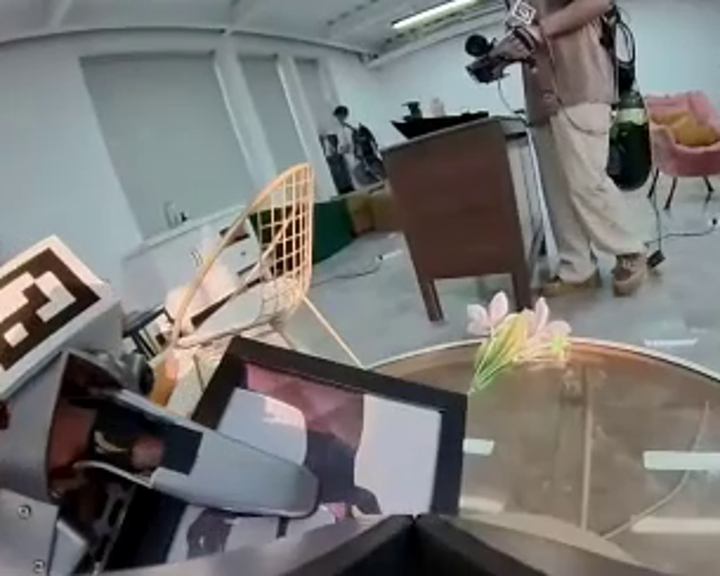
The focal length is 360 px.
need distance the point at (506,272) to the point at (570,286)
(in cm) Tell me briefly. Approximately 34.2 centimeters.
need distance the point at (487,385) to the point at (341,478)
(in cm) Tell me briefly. Approximately 21.2 centimeters.
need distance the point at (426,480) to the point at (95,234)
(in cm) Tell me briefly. Approximately 342.3 centimeters.
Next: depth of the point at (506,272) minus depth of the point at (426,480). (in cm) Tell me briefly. 108.1 centimeters farther.
